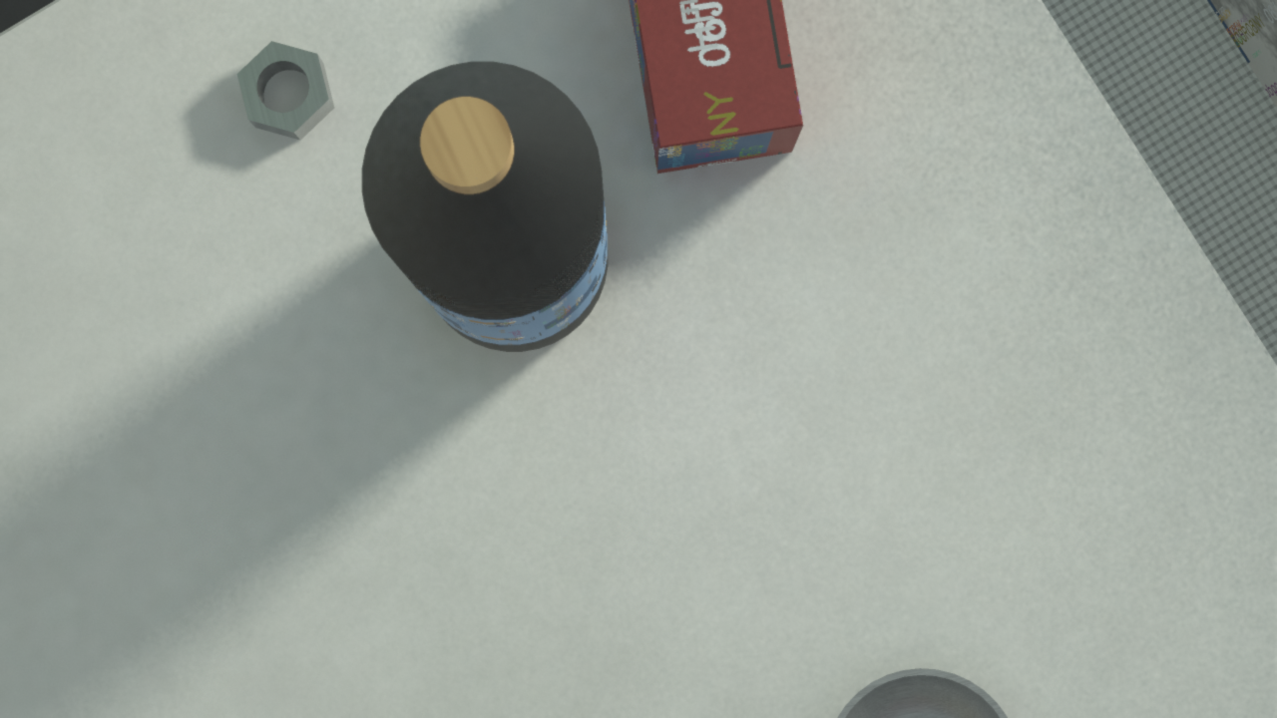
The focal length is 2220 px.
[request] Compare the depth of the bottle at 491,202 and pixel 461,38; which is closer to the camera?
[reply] the bottle at 491,202
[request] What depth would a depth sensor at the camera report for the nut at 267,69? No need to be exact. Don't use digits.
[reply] one hundred three centimetres
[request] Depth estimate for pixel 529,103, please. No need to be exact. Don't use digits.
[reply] seventy-eight centimetres
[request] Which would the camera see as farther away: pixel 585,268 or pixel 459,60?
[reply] pixel 459,60
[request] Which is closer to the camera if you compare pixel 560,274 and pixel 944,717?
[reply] pixel 560,274
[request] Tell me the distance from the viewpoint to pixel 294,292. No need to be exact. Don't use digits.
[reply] one hundred four centimetres
